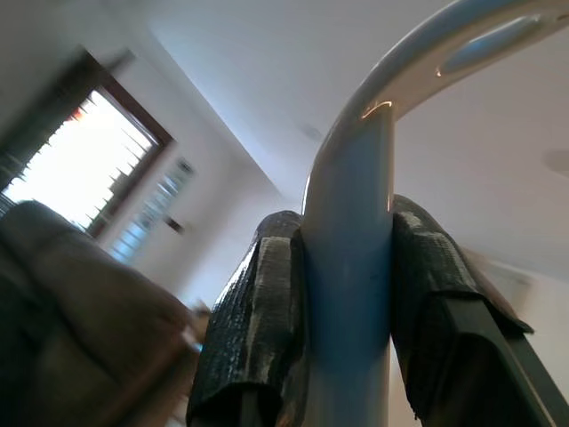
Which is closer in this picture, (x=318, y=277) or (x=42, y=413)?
(x=318, y=277)

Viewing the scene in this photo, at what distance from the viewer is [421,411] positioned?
0.067 m

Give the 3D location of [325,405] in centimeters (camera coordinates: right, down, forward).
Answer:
(0.9, 4.4, 8.1)

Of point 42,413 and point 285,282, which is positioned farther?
point 42,413

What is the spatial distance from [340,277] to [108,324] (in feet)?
2.997

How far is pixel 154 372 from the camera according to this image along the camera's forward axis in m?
0.803

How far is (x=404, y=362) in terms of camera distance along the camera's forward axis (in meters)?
0.069

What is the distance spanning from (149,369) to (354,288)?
859mm

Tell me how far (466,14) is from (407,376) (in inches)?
2.64

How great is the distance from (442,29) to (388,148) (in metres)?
0.024

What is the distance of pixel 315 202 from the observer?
0.078 meters

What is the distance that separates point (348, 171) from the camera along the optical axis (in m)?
0.075

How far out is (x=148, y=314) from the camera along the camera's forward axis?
853mm

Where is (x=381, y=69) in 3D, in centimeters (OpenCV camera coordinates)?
(2.0, -2.8, 7.3)

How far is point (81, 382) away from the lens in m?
0.782

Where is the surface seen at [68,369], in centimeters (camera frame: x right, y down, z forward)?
(-47.7, 35.1, 79.4)

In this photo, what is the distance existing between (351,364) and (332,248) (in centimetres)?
2.6

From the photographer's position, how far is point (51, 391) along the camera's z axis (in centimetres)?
76.6

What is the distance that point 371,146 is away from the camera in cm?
7.5

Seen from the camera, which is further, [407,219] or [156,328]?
[156,328]
